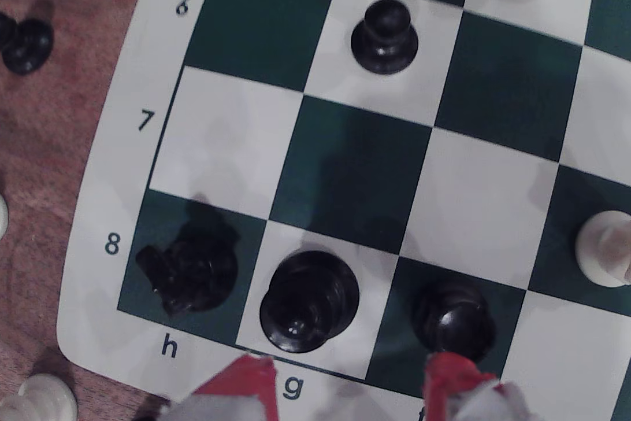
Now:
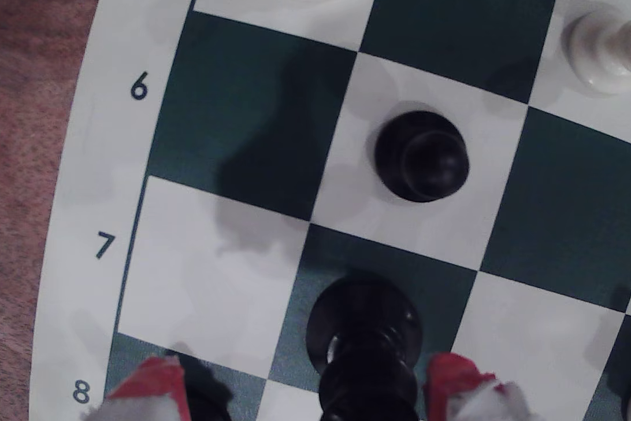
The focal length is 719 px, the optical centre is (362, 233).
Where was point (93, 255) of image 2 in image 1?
[136, 128]
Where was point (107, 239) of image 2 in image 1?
[148, 115]
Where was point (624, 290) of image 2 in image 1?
[555, 142]
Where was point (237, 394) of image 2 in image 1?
[243, 236]
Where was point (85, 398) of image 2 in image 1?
[115, 249]
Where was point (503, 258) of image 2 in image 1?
[452, 117]
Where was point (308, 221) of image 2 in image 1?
[302, 93]
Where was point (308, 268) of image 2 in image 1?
[302, 127]
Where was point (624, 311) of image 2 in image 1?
[558, 161]
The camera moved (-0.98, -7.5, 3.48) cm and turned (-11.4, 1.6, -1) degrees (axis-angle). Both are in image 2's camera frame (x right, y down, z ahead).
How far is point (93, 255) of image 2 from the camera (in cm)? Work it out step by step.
In image 1: (136, 128)
Lens distortion: too large to triangulate
Depth: about 15.1 cm
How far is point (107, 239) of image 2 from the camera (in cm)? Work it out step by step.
In image 1: (148, 115)
Lens distortion: too large to triangulate
Depth: about 15.0 cm
